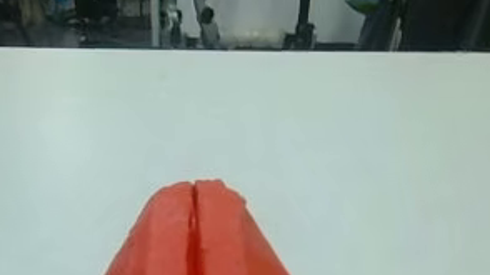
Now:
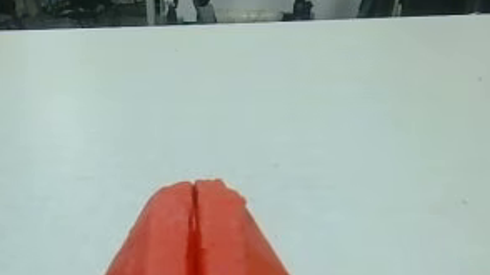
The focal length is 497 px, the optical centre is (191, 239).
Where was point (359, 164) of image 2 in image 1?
[328, 203]
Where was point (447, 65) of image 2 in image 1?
[427, 104]
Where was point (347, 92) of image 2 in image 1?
[327, 127]
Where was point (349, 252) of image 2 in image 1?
out of view
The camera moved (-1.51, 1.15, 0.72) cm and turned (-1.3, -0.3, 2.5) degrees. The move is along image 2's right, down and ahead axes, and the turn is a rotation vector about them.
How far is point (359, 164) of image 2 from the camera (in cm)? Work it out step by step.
Match in image 1: (328, 203)
Lens distortion: small
Corrected for the turn = (328, 203) rotated by (1.3, 0.3, -2.5) degrees = (329, 186)
Disparity in x = 329 - 359 = -30 px
Pixels from centre = 329 - 191 = 138 px
Depth = (focal length * move right - pixels from centre * move ahead) / disparity = (497 * (-1.51) - 138 * 0.72) / (-30) = (-750.47 - 99.36) / (-30) = -849.83 / (-30) = 28.3 cm
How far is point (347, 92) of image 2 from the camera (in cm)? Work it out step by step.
Match in image 1: (327, 127)
Lens distortion: small
Corrected for the turn = (327, 127) rotated by (1.3, 0.3, -2.5) degrees = (325, 109)
Disparity in x = 325 - 347 = -22 px
Pixels from centre = 325 - 191 = 134 px
Depth = (focal length * move right - pixels from centre * move ahead) / disparity = (497 * (-1.51) - 134 * 0.72) / (-22) = (-750.47 - 96.48) / (-22) = -846.95 / (-22) = 38.5 cm
